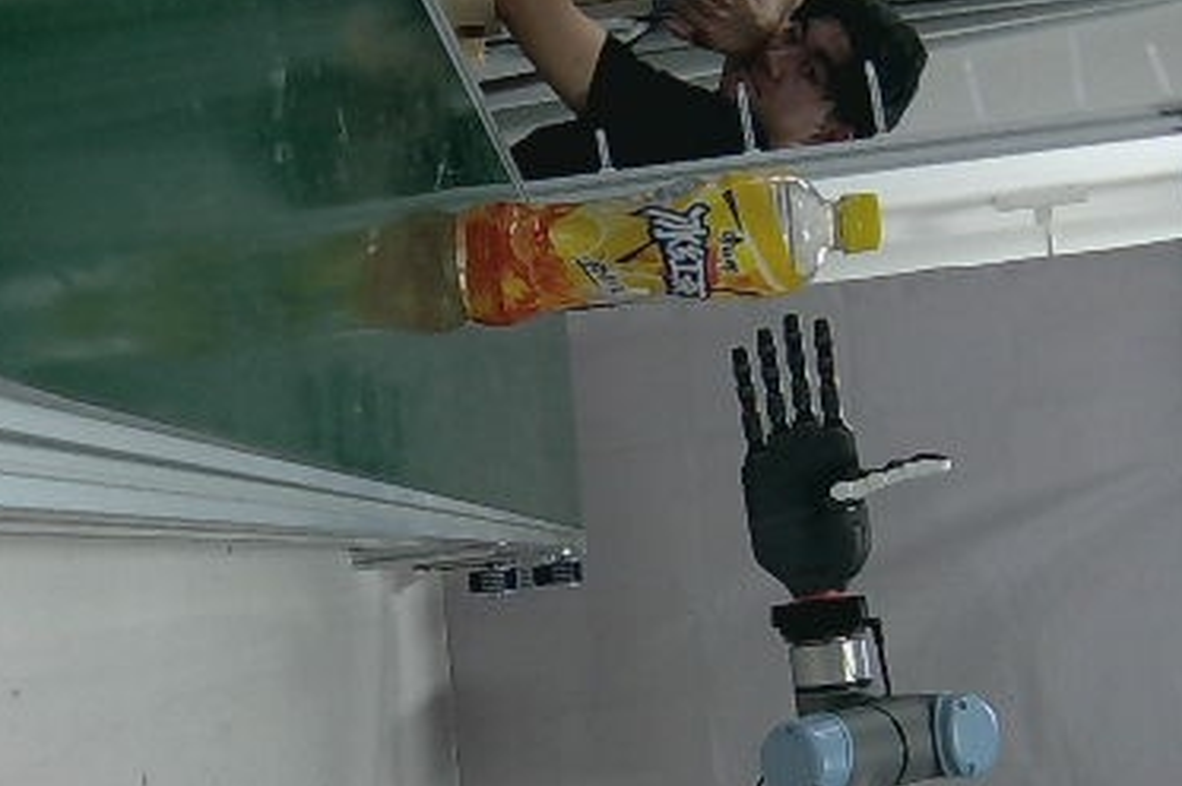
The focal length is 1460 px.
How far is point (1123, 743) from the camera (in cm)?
164.5
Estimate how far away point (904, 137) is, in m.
1.685
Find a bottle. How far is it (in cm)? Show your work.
Pixel: (733, 236)
Edges: (613, 197), (625, 298)
Size in pixels = sqrt((625 - 613)^2 + (298 - 197)^2) = 102 px
Real size ≈ 5.5 cm
Distance from the camera = focal length * real size / size in pixels = 1460 * 5.5 / 102 = 78.7 cm
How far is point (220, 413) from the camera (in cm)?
35.0
